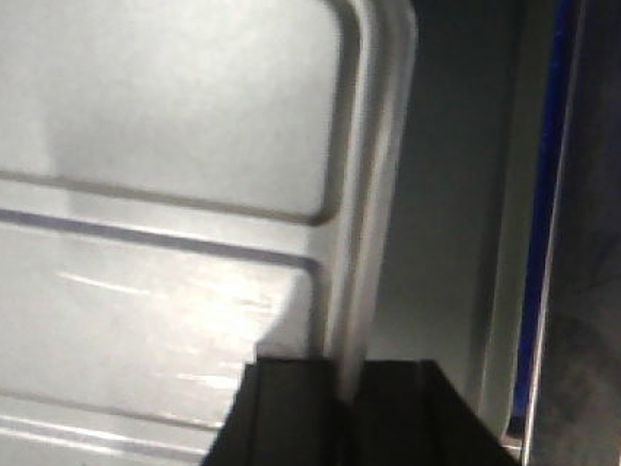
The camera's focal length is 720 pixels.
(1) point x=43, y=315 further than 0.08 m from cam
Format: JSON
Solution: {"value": true}
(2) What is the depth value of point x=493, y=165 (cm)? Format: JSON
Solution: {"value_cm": 29.6}
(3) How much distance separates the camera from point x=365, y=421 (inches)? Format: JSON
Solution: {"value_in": 3.7}
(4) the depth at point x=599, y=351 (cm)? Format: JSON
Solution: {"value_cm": 25.9}
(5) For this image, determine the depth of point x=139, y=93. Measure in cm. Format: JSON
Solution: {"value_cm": 12.0}
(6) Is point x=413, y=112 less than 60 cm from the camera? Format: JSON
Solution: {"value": true}
